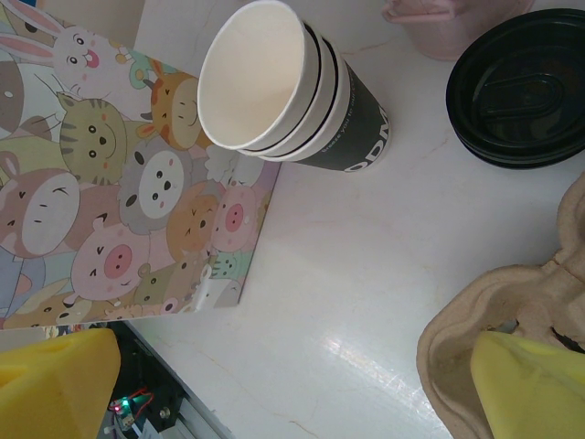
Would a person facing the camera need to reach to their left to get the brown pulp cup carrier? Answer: yes
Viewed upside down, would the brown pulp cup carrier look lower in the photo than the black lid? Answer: no
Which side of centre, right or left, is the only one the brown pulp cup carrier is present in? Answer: right
